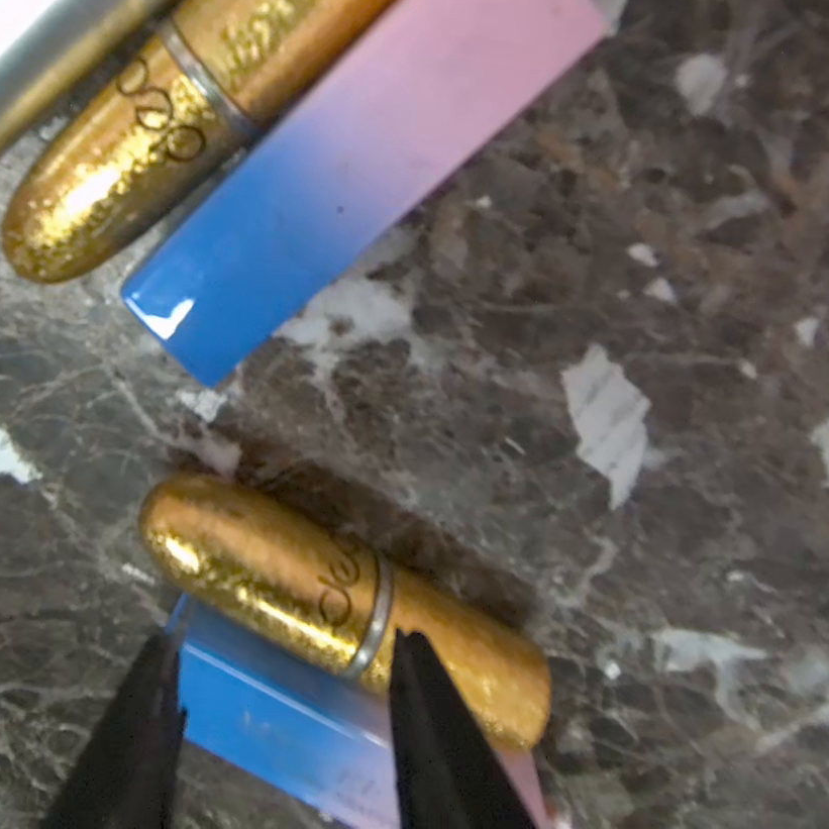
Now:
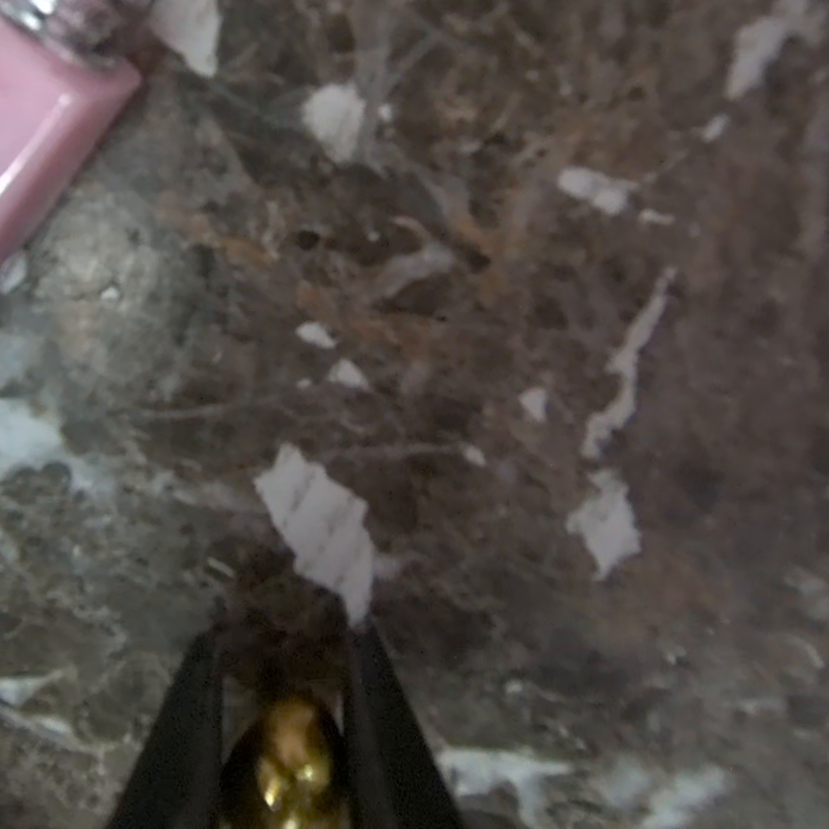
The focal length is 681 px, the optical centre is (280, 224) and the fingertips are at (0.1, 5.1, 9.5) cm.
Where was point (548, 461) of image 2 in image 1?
[807, 381]
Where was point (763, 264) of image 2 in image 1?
out of view
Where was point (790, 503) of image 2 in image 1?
out of view
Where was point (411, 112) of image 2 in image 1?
[762, 83]
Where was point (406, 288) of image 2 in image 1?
[725, 223]
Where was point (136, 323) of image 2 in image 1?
[499, 228]
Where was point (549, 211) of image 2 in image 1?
out of view
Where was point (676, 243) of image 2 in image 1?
out of view
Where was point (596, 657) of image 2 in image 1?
[809, 556]
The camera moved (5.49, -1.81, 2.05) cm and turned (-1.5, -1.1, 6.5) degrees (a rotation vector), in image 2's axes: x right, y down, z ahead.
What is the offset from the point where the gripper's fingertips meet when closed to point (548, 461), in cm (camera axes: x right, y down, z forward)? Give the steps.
In image 1: (807, 381)
Lens distortion: small
With the camera's turn undone = (807, 381) rotated by (1.5, 1.1, -6.5) degrees = (839, 303)
Disparity in x = 839 - 548 = 291 px
Pixels from centre = 839 - 280 = 559 px
Depth = (focal length * move right - pixels from centre * move ahead) / disparity = (681 * 5.49 - 559 * 2.05) / 291 = (3738.69 - 1145.95) / 291 = 2592.74 / 291 = 8.9 cm
Right of the camera ~ 3.5 cm
Down from the camera ~ 2.9 cm
Offset = (right, down, depth) - fingertips = (3.5, 2.9, 8.9) - (0.1, 5.1, 9.5) = (3.4, -2.2, -0.6) cm
Would the fingertips close on that exact spot? no
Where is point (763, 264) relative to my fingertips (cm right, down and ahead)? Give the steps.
In image 1: out of view, so can't triangulate
Depth ~ 8.0 cm
Right of the camera = (x - centre x) * depth / focal length = (763 - 280) * 8.0 / 681 = 5.7 cm
Down from the camera = (y - centre y) * depth / focal length = (264 - 224) * 8.0 / 681 = 0.5 cm
Offset = (right, down, depth) - fingertips = (5.7, 0.5, 8.0) - (0.1, 5.1, 9.5) = (5.6, -4.6, -1.5) cm
Would the fingertips close on that exact spot? no
